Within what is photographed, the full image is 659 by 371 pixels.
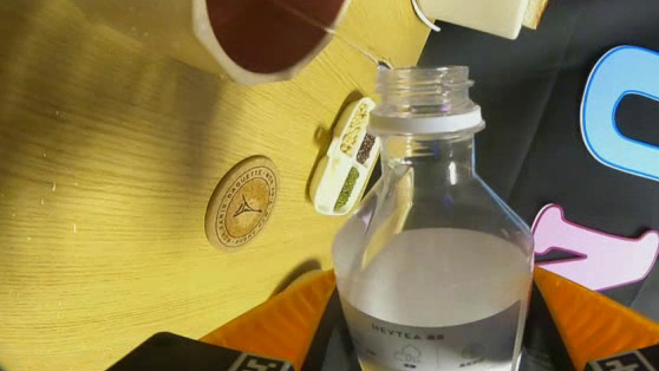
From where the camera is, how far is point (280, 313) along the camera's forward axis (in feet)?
0.400

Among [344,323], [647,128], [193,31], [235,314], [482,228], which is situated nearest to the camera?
[193,31]

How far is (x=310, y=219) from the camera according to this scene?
0.429 metres

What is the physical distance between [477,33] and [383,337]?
0.692 m

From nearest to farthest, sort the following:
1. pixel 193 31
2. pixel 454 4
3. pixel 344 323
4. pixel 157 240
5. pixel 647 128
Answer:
pixel 193 31, pixel 344 323, pixel 157 240, pixel 454 4, pixel 647 128

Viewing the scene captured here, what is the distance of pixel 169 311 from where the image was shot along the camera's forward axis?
0.822ft

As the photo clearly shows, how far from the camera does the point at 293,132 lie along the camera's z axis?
33.7cm

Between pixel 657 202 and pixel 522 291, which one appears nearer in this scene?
pixel 522 291

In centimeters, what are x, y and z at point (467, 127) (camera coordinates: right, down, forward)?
(3.7, -1.8, 9.8)

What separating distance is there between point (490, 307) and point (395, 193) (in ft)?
0.154

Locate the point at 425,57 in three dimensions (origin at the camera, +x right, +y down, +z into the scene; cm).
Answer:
(17.5, -27.4, 66.9)

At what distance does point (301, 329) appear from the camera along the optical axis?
113 millimetres

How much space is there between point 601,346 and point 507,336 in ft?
0.106

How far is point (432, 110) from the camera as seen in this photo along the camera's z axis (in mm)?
98

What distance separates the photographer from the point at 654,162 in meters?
0.538

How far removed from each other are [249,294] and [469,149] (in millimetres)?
309

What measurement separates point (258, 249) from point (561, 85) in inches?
23.77

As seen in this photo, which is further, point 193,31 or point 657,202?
point 657,202

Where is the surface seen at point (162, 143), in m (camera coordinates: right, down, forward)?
(-0.099, -0.022, 0.211)

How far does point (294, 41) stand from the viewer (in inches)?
4.88

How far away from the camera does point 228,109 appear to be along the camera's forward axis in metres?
0.253

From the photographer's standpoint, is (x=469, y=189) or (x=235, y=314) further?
(x=235, y=314)

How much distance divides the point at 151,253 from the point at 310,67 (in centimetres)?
21.4
